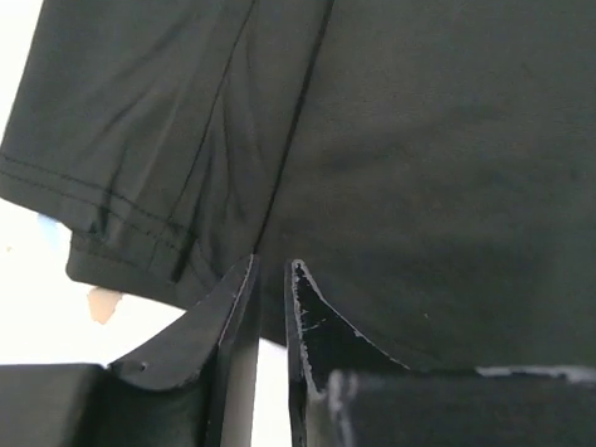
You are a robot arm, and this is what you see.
So is the black fabric at pixel (463, 53) left of the fingers, or right of them? Tell me briefly.
Right, judging by the image.

How far away along the pointing direction is the black fabric at pixel (463, 53) from the gripper fingertips? Tell me briefly.
Roughly 2.3 inches ahead of the tips.

